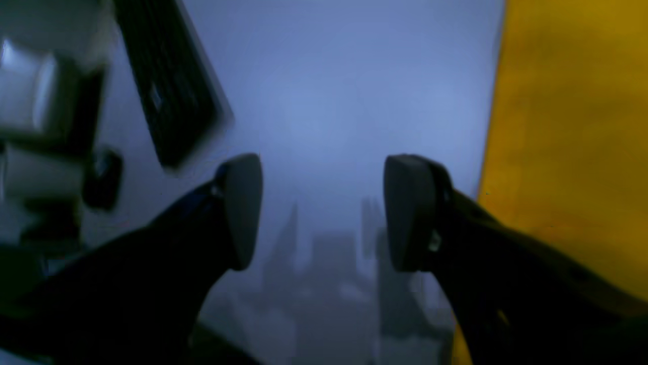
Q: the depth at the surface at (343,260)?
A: Approximately 23.4cm
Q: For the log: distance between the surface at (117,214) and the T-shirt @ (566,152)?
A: Approximately 61.6cm
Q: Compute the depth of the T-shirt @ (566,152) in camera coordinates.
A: Approximately 15.3cm
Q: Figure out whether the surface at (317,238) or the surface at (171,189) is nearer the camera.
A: The surface at (317,238)
